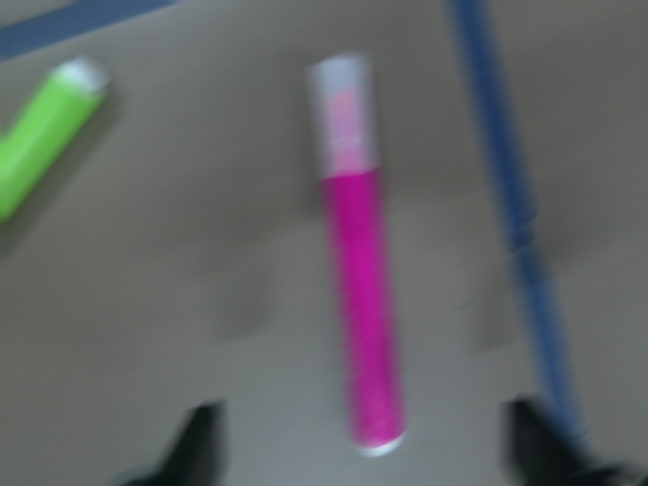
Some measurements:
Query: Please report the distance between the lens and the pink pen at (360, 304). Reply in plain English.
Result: Roughly 156 millimetres from the viewpoint.
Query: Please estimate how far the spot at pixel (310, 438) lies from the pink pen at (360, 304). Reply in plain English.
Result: I'd say 60 millimetres.
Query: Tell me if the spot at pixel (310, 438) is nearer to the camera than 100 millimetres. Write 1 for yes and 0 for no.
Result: 0
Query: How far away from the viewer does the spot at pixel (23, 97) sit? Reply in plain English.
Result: 161 millimetres, roughly.
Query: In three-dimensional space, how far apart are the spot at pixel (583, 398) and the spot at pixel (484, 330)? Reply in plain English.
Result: My estimate is 45 millimetres.
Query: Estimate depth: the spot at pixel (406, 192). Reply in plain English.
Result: It's roughly 162 millimetres from the lens.
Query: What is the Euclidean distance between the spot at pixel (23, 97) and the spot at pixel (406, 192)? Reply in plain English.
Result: roughly 135 millimetres
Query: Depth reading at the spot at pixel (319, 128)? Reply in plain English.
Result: Estimated at 160 millimetres.
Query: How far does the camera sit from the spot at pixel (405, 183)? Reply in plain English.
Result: Somewhere near 161 millimetres.
